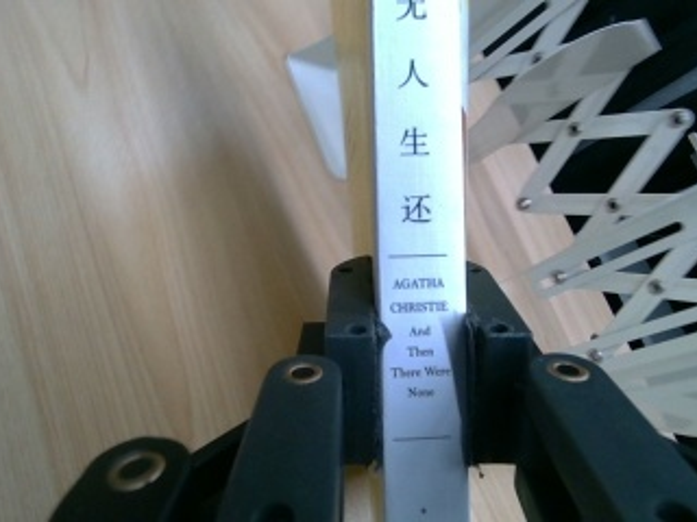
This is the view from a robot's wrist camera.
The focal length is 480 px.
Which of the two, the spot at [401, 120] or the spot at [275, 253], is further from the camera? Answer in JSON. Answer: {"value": "spot at [275, 253]"}
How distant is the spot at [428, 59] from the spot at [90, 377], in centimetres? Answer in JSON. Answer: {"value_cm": 14}
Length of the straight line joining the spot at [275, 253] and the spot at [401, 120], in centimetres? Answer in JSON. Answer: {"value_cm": 15}
